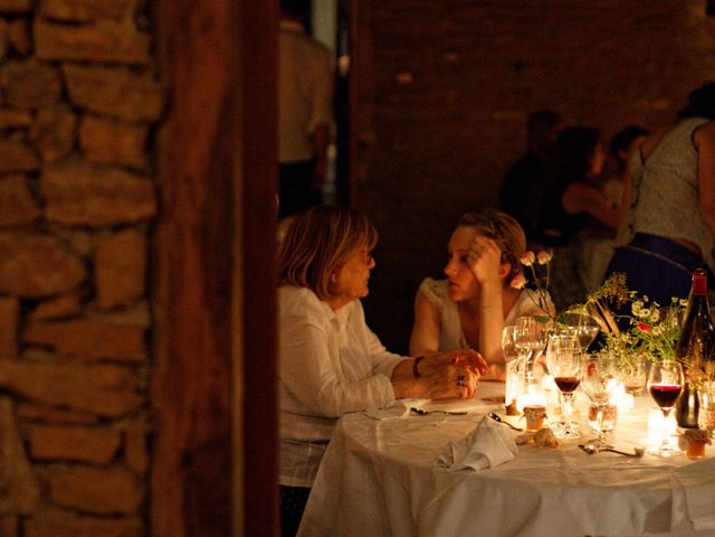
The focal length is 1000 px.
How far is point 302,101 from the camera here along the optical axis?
553 centimetres

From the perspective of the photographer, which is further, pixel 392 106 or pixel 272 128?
pixel 392 106

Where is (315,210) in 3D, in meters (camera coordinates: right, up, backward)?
(-0.13, 0.17, -2.99)

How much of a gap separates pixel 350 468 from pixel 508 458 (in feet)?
1.45

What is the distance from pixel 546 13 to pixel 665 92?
0.95 m

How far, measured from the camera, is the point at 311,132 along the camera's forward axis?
5.53 meters

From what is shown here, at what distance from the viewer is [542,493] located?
2.05 meters

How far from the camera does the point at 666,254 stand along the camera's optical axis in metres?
4.13

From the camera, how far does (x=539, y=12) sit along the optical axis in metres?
6.63

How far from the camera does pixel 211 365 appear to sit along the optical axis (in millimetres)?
1671

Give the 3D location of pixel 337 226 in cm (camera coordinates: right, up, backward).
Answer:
(-6, 12, -296)

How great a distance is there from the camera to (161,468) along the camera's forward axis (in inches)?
65.8

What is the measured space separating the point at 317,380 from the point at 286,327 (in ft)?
0.61

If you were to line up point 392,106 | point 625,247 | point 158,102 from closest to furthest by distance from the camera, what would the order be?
point 158,102 < point 625,247 < point 392,106

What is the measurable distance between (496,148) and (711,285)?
2220mm

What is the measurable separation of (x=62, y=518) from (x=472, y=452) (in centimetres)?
86

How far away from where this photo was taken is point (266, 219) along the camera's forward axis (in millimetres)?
1774

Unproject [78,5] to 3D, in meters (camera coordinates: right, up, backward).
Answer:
(-0.46, 0.43, -1.65)

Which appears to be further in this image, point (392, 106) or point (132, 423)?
point (392, 106)

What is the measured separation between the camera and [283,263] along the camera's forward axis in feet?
9.90

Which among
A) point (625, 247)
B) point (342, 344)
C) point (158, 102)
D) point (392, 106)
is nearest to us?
point (158, 102)

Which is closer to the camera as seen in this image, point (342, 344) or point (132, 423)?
point (132, 423)

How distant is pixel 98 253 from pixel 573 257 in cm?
442
